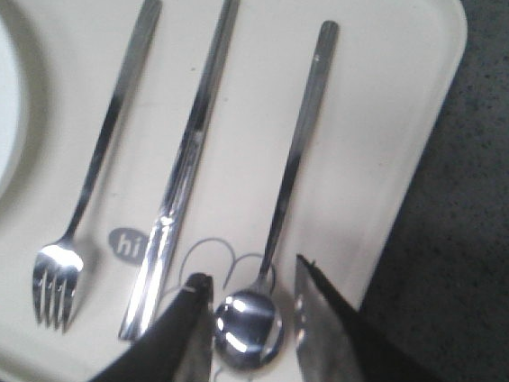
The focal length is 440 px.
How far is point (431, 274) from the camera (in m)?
0.214
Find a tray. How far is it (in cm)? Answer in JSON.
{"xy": [404, 25], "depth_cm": 22.5}
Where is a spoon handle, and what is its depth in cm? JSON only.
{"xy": [329, 30], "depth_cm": 22.9}
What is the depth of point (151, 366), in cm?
7.3
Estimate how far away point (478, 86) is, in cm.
22.0
